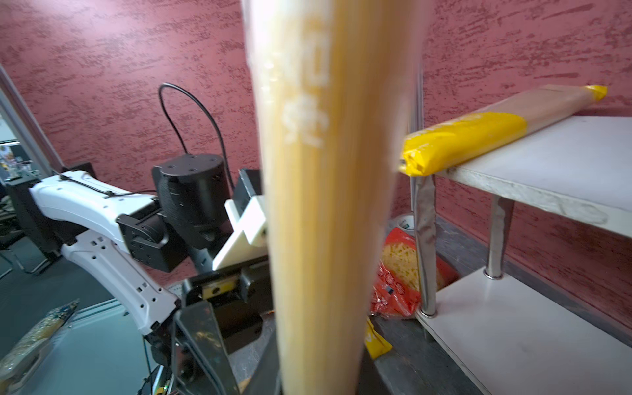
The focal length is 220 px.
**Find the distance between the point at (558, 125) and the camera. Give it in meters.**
0.266 m

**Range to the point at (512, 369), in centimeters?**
30.6 cm

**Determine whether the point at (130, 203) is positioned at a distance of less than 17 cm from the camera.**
no

